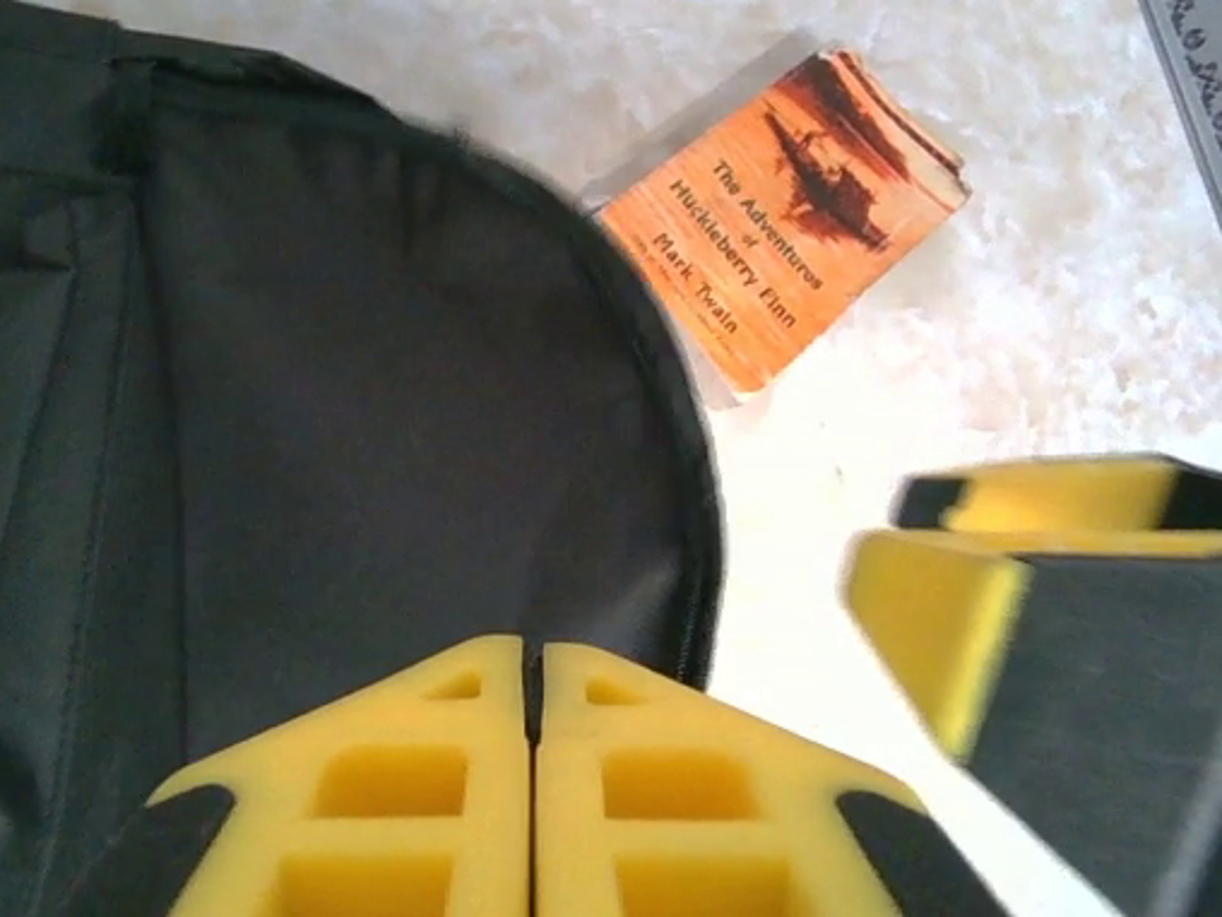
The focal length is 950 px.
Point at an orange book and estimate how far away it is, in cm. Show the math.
Location: (792, 205)
Endpoints: (719, 120), (860, 291)
Span in the image = √((860 - 719)² + (291 - 120)²) = 222 px
True span ≈ 10.4 cm
Distance = focal length · true span / span in the image = 950 · 10.4 / 222 = 44.5 cm
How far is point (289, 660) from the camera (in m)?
0.264
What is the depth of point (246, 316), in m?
0.282
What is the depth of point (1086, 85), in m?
0.551
